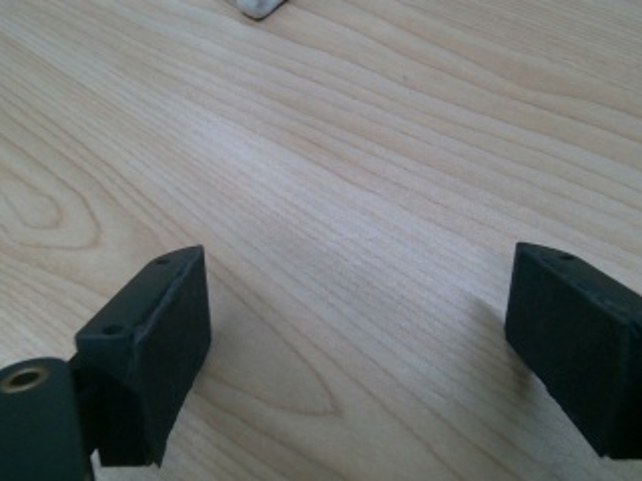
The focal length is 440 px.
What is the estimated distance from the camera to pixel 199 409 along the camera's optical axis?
0.317ft

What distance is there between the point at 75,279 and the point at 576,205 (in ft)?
0.453

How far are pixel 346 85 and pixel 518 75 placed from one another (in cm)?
6.0

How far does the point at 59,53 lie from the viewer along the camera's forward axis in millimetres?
157

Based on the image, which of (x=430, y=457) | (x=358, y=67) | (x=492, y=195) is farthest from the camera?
(x=358, y=67)

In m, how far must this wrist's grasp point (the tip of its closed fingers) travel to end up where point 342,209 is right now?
0.019

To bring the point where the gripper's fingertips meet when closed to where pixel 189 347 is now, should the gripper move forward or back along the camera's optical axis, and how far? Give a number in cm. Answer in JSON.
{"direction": "back", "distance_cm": 3.5}

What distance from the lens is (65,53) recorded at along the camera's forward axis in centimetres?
15.7

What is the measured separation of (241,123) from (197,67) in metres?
0.032

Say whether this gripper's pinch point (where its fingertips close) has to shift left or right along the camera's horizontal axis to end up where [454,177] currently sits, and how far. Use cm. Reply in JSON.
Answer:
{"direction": "right", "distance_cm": 3.0}

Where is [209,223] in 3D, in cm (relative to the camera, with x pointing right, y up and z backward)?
(-3.1, 0.5, -12.1)

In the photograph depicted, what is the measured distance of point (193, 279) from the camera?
8.0 centimetres

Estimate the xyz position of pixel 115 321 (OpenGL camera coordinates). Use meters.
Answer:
(-0.030, -0.012, -0.062)

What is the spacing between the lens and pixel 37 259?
11.5 cm

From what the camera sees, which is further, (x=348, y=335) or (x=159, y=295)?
(x=348, y=335)

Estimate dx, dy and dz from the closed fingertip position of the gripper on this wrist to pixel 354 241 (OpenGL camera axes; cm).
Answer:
(0.0, 0.6, -0.5)

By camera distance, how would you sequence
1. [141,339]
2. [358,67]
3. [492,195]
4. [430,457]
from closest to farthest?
[141,339], [430,457], [492,195], [358,67]

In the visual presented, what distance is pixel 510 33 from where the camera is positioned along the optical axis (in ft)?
0.528

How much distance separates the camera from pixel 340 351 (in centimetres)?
10.3

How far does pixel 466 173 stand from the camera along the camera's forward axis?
12.9 cm

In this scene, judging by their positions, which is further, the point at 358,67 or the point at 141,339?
the point at 358,67

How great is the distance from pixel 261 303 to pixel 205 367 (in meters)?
0.020

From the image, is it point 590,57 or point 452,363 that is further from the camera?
point 590,57

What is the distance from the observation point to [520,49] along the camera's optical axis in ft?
0.514

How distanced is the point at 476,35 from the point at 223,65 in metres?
0.093

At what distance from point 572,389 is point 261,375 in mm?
63

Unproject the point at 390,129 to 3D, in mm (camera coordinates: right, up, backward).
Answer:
(22, 35, -137)
